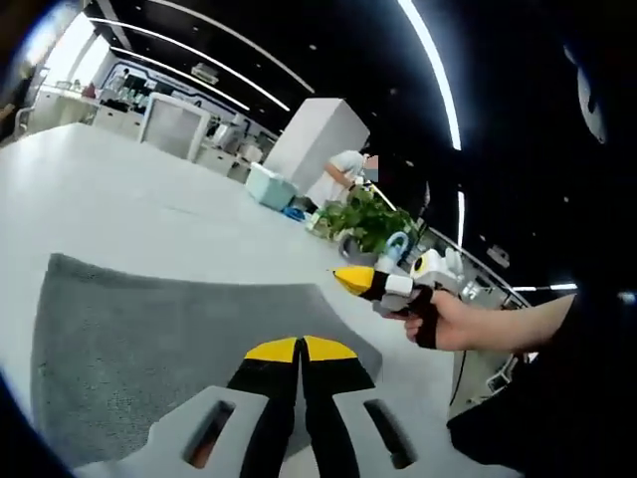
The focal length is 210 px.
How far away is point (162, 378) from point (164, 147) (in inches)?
47.47

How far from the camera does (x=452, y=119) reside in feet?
5.484

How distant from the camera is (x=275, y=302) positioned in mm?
276

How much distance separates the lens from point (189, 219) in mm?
345

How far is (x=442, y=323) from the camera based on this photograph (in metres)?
0.222

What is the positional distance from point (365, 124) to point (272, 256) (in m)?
3.972

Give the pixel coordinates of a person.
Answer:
[348, 168]

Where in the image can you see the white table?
(119, 189)

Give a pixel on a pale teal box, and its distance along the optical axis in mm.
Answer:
(269,186), 813 mm

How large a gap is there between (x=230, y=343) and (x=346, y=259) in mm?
631

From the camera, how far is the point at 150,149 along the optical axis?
0.609 meters

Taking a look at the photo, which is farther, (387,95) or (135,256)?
(387,95)

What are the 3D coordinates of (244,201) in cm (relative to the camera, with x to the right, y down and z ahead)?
(-22.7, -14.2, 71.4)

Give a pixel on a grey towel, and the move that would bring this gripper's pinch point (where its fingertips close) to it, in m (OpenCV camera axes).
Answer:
(169, 339), offset (-0.109, 0.027, 0.005)

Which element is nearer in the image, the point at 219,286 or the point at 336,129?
the point at 219,286

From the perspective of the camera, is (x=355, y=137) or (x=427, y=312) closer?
(x=427, y=312)

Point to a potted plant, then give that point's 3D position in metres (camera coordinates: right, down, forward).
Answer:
(370,221), at (0.236, -0.076, 0.775)

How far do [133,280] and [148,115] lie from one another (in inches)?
46.44

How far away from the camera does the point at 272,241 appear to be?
1.669 ft

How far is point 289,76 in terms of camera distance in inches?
121.50

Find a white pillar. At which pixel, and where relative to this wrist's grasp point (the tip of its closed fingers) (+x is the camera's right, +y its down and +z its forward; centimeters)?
(317, 139), offset (14.0, -170.6, 303.2)

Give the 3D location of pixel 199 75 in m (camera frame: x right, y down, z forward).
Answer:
(-3.071, -4.692, 3.938)

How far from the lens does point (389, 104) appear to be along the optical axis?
2518mm
